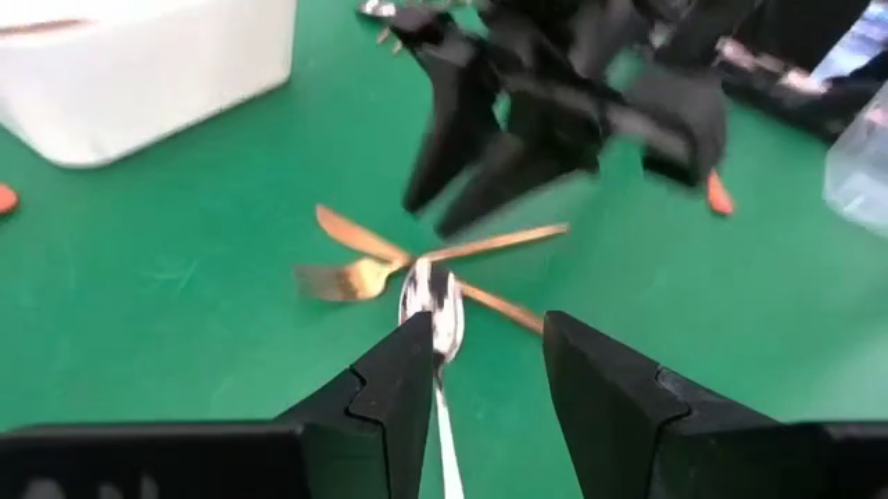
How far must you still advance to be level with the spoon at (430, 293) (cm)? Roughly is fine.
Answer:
13 cm
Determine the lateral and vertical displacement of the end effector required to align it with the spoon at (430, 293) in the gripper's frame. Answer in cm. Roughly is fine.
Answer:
left by 2 cm and down by 5 cm
